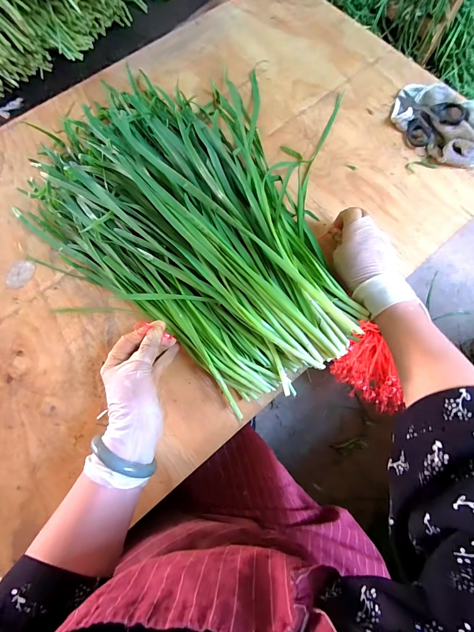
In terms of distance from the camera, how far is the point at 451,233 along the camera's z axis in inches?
16.49

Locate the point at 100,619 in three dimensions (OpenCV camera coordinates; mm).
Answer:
(-73, 163, 157)

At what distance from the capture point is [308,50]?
0.535 meters

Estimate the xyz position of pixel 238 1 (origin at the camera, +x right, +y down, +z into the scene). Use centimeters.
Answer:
(0.4, -62.1, 57.6)

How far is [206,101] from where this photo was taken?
49.1 centimetres

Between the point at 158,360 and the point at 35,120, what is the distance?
1.531 ft

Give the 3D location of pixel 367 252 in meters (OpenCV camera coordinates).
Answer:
(0.152, -0.073, 0.339)

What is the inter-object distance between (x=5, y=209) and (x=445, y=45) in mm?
1656

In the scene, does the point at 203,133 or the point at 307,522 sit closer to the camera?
the point at 307,522

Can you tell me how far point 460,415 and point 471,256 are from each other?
1.039m

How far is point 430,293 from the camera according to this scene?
0.958m

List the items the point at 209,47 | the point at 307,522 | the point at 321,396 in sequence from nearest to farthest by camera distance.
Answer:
the point at 307,522
the point at 209,47
the point at 321,396

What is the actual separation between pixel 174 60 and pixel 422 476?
71.5cm

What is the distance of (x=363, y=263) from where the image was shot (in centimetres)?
33.7

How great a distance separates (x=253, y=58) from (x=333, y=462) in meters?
0.954

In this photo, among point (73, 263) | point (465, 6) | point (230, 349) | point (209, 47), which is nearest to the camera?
point (230, 349)

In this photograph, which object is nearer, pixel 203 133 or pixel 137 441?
pixel 137 441

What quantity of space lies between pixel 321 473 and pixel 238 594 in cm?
72.9

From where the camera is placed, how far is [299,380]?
86.3cm

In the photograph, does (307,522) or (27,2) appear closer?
(307,522)

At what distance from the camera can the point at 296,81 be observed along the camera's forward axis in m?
0.505

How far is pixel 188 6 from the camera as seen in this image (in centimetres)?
62.6

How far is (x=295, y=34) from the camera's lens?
55.0 centimetres
